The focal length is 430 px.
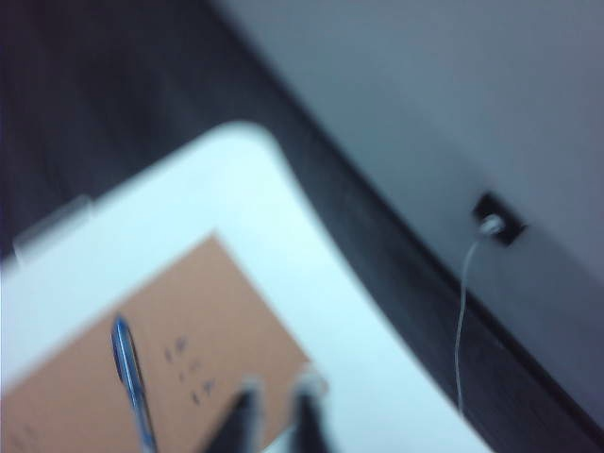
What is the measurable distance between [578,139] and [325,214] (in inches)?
28.00

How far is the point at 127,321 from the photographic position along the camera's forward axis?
389mm

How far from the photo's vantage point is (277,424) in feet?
1.150

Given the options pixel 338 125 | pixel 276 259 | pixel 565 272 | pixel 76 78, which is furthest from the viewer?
pixel 76 78

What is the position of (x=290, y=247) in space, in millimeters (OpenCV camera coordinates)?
(-16, 22, 410)

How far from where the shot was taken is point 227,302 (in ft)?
1.282

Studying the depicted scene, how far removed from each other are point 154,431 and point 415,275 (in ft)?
2.760

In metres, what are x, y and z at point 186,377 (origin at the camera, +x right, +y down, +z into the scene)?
(-0.103, 0.130, 0.367)

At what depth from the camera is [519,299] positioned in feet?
2.766

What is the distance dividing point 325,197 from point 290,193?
0.769 meters

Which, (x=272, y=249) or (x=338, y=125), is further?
(x=338, y=125)

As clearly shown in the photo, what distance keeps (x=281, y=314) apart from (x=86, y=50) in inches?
57.61

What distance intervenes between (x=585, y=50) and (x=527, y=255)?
385 millimetres

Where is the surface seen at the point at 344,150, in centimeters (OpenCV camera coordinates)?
(10.4, -20.7, 118.8)

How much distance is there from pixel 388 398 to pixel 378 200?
2.816 ft

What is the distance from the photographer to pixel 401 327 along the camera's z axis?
104.1 centimetres

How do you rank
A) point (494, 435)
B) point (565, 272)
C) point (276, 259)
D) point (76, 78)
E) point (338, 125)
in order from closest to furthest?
point (276, 259), point (565, 272), point (494, 435), point (338, 125), point (76, 78)

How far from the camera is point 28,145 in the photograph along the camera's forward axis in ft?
4.317

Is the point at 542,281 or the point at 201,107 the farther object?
the point at 201,107

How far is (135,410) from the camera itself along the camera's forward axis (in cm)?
35.8

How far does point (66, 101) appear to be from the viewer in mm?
1377

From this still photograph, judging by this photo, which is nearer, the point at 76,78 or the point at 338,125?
the point at 338,125

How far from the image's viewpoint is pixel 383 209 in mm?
1164
